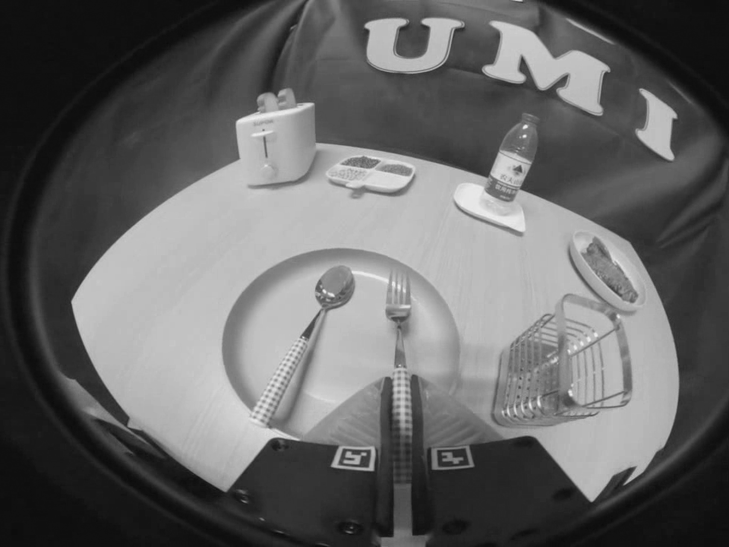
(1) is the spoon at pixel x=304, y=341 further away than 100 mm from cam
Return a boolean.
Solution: true
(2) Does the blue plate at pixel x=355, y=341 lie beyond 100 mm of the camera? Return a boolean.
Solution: true
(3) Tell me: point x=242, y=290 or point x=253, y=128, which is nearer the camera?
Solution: point x=242, y=290
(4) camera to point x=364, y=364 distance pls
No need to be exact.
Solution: 210 mm
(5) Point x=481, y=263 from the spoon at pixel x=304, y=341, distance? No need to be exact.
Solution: 246 mm
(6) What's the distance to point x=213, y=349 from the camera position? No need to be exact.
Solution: 217 mm
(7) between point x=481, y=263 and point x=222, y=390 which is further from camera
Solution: point x=481, y=263
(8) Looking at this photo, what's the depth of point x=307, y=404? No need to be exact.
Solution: 179 mm
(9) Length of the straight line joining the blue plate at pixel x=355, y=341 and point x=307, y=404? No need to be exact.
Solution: 82 mm
